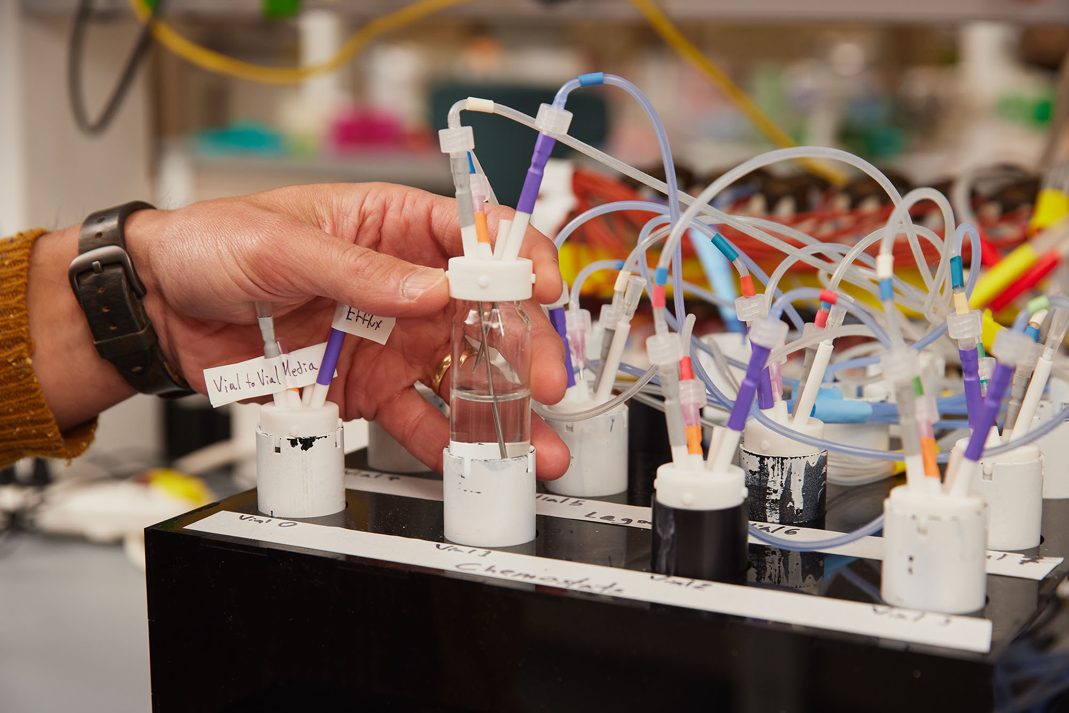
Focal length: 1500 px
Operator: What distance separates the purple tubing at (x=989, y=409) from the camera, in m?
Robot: Looks like 0.407 meters.
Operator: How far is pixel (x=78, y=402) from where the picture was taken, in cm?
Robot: It's 60.7 centimeters away.
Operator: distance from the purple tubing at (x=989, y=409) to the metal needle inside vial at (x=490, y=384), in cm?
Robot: Best guess: 14.9 centimeters.
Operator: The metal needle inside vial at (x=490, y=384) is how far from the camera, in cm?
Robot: Approximately 46.6 centimeters.
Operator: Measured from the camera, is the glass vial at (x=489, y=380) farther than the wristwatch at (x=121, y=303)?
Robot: No.
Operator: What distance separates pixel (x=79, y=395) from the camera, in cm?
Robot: Somewhere near 60.5 centimeters.
